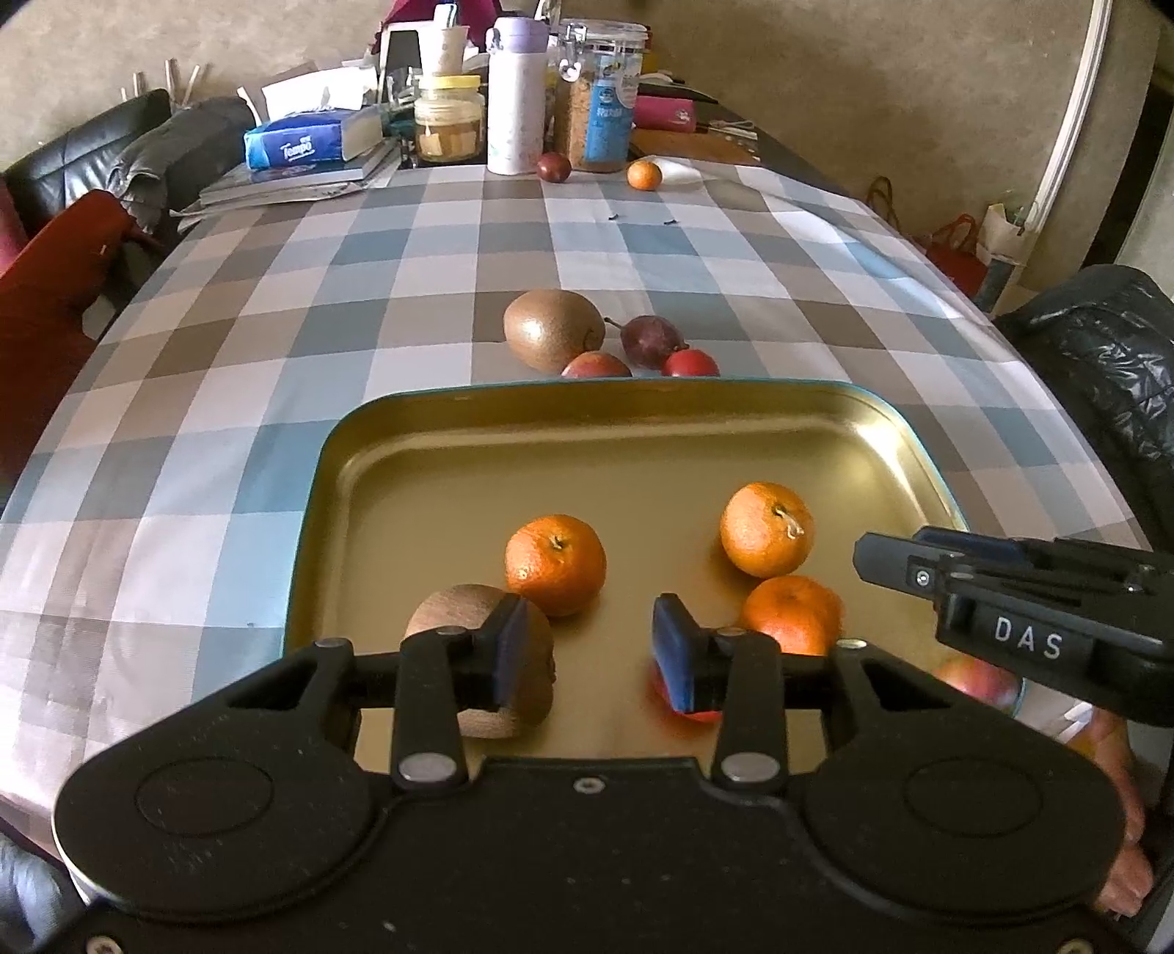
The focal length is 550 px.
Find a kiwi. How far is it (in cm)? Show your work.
Location: (552, 326)
Opposite edges: (512, 351), (591, 302)
Size in pixels = sqrt((591 - 512)**2 + (351 - 302)**2) = 93 px
Real size ~ 5.5 cm
Distance = focal length * real size / size in pixels = 550 * 5.5 / 93 = 32.5 cm
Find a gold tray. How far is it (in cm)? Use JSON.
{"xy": [425, 481], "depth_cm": 26.5}
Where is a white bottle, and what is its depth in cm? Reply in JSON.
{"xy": [515, 37], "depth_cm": 43.8}
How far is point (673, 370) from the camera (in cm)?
30.2
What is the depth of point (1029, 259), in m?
1.88
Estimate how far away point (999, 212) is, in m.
1.73
